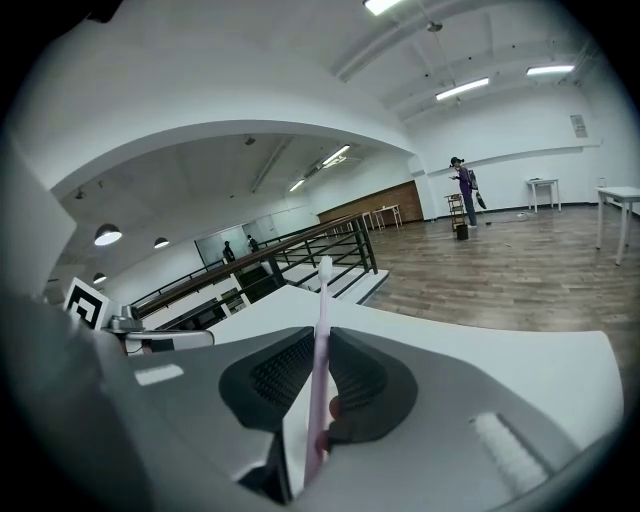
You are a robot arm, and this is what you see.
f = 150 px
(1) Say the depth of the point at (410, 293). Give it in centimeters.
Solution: approx. 154.6 centimeters
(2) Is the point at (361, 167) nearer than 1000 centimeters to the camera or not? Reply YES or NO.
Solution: YES
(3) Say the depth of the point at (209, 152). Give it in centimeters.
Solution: approx. 287.2 centimeters
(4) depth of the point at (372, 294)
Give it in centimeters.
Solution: approx. 181.0 centimeters
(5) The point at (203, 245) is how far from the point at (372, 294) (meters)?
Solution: approx. 6.627 meters
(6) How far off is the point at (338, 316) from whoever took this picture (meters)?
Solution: approx. 0.458 meters
